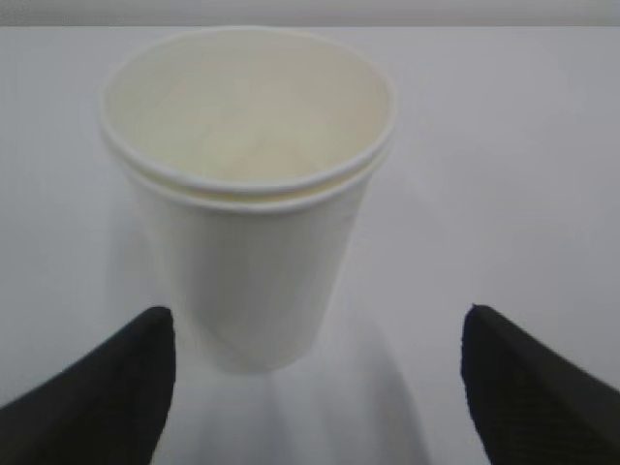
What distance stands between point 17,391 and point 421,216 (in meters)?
0.168

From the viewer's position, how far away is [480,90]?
31.3 centimetres

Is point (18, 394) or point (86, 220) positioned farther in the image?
point (86, 220)

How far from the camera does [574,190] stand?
0.245m

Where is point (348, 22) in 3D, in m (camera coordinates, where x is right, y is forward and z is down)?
(0.031, 0.384, -0.155)

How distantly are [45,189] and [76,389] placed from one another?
16.3 cm

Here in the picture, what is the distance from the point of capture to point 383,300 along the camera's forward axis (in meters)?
0.184

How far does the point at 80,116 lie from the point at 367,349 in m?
0.193

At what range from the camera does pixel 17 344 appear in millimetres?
157

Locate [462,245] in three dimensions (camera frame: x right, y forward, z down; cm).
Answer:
(6.7, 20.9, 1.3)

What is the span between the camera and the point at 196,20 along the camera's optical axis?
36.1 cm

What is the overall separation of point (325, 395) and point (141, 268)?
0.279 feet

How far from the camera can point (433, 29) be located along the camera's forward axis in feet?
1.249

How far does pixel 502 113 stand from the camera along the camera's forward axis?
294 millimetres

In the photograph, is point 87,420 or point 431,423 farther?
point 431,423

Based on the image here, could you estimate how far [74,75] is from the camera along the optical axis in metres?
0.284

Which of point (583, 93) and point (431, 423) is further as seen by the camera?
point (583, 93)

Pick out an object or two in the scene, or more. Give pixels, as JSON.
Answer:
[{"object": "cup", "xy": [246, 194]}]
